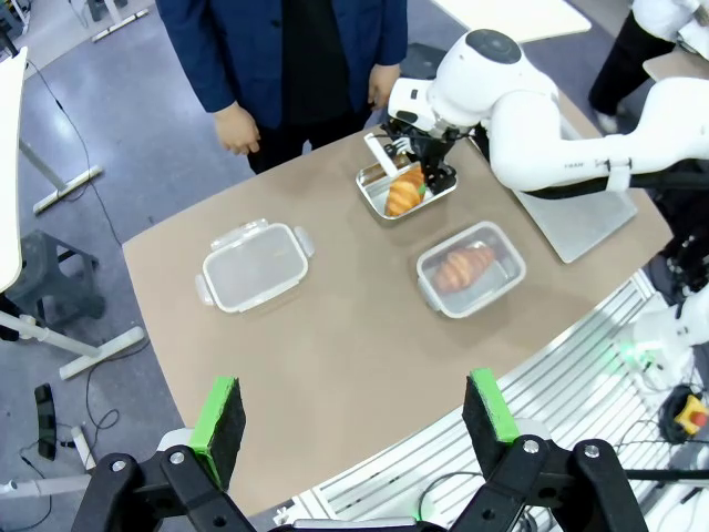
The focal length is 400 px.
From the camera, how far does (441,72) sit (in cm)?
47.2

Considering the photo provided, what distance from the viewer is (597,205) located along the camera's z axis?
0.831 meters

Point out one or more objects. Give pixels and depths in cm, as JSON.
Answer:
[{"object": "bread", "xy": [404, 192], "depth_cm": 76.3}]

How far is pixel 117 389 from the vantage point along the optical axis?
148.9cm

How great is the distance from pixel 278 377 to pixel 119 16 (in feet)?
10.738

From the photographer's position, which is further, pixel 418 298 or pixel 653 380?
pixel 653 380

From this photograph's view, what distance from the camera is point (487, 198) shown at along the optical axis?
32.37 inches

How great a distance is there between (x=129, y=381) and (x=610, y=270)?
1776 mm

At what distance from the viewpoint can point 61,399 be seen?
4.768 feet

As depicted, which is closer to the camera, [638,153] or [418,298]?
[638,153]

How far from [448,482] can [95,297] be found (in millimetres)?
1586

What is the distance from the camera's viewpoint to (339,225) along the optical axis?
0.786 m

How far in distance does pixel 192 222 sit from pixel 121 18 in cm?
291.9

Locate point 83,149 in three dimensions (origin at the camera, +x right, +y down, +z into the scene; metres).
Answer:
(-1.584, -0.720, 1.903)

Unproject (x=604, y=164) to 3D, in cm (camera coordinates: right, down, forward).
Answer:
(29.6, -12.7, 40.1)

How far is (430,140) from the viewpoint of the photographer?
562 millimetres

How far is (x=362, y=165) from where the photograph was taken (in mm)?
838

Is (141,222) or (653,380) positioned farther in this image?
(141,222)
